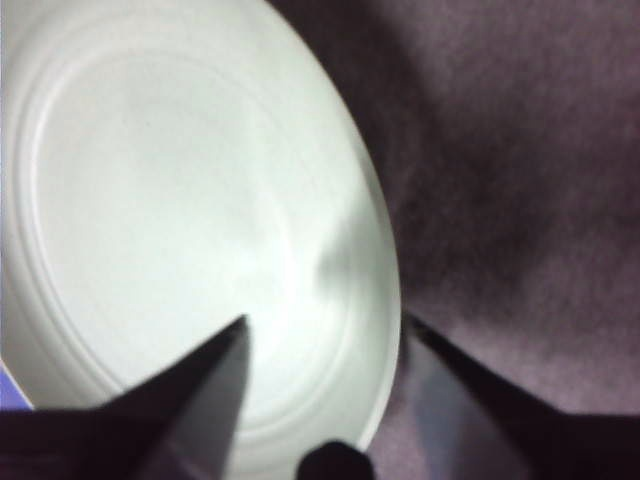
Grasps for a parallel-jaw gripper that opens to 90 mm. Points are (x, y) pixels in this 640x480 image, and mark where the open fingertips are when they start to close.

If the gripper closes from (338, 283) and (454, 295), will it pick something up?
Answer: Yes

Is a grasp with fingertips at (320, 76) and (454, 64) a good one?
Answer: No

